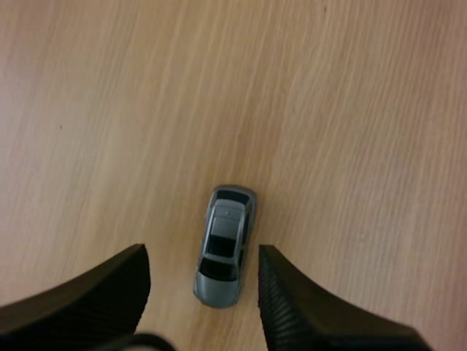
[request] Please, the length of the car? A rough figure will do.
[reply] About 7 centimetres
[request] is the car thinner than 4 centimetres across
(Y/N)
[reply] Y
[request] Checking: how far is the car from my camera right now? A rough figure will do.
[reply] About 15 centimetres
